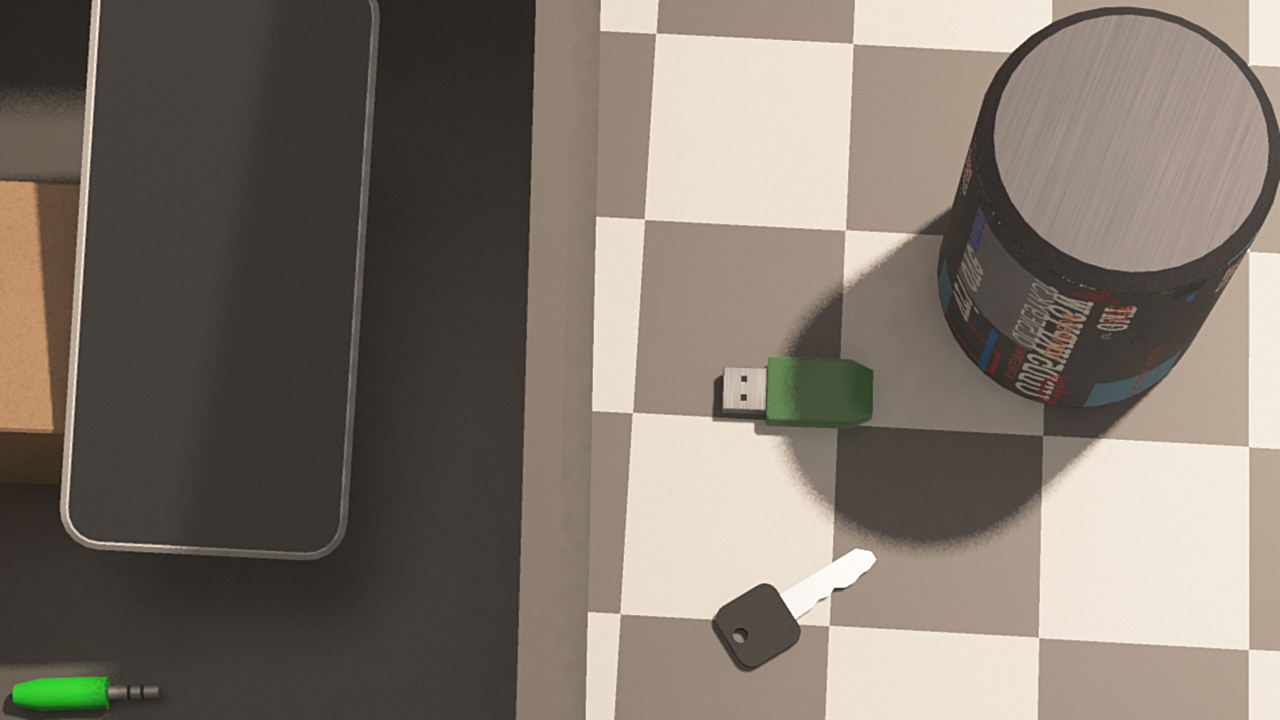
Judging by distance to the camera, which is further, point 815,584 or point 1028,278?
point 815,584

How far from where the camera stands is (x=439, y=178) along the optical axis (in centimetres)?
82.1

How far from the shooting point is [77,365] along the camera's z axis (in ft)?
2.411

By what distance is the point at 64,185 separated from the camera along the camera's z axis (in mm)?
761

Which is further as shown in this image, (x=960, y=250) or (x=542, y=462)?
(x=960, y=250)

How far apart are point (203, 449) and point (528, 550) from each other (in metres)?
0.193

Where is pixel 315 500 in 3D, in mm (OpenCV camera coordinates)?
(-82, 35, 744)

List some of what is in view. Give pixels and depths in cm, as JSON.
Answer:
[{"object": "can", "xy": [1105, 204], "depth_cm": 70.5}]

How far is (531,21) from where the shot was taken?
2.738 feet

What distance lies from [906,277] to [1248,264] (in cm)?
9.5

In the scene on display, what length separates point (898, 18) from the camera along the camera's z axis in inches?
32.97

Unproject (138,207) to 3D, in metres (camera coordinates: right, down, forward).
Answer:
(-0.125, -0.038, 0.736)

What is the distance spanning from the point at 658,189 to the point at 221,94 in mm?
140

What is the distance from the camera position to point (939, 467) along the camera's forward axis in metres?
0.800

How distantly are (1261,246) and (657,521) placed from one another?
7.28 inches

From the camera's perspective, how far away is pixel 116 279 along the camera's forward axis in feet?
2.414

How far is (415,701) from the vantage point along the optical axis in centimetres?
77.9

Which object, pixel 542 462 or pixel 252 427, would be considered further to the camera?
pixel 252 427
